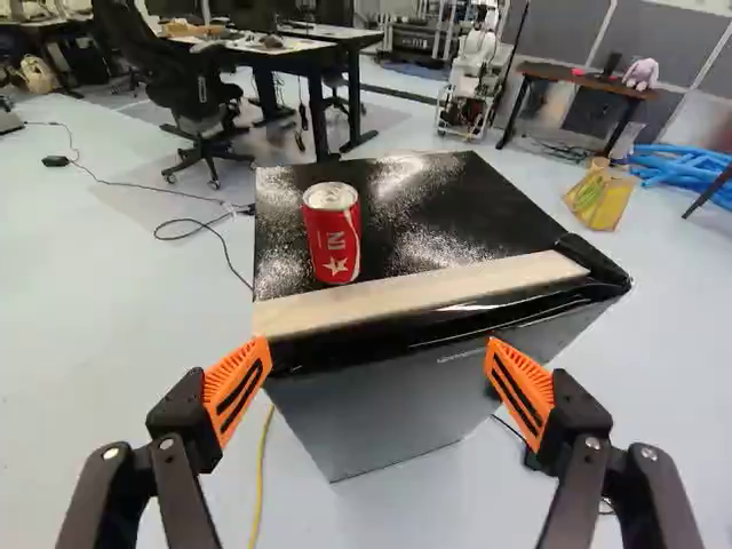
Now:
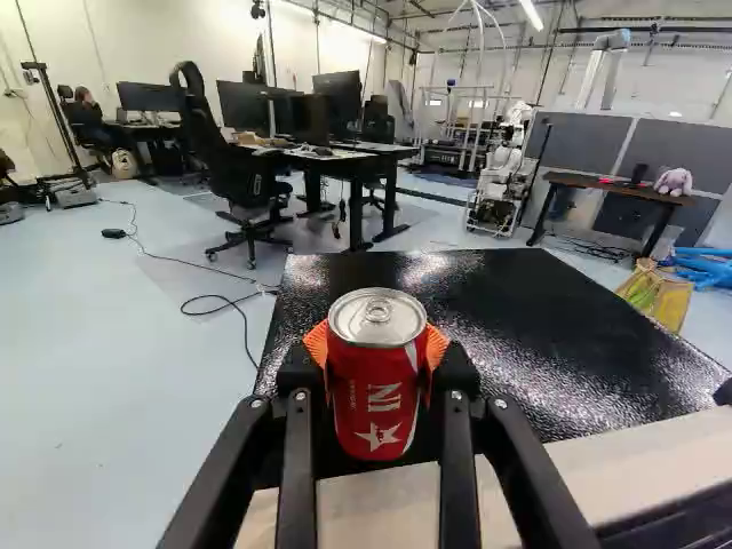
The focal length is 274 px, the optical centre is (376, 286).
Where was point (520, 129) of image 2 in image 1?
[494, 9]
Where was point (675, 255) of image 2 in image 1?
[632, 153]
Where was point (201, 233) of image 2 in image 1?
[151, 153]
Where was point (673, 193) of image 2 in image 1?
[638, 87]
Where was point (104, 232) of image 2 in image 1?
[45, 161]
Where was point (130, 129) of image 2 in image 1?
[34, 28]
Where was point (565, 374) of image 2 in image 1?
[452, 238]
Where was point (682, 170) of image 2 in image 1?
[650, 61]
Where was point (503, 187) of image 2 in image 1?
[476, 80]
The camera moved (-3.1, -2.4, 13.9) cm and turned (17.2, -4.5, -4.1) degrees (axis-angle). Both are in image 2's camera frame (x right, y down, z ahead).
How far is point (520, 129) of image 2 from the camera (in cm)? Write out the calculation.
Same point in image 1: (494, 9)
Lens distortion: too large to triangulate
Estimated depth: about 216.8 cm
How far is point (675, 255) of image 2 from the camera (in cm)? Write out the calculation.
Same point in image 1: (632, 153)
Lens distortion: too large to triangulate
Estimated depth: about 237.9 cm
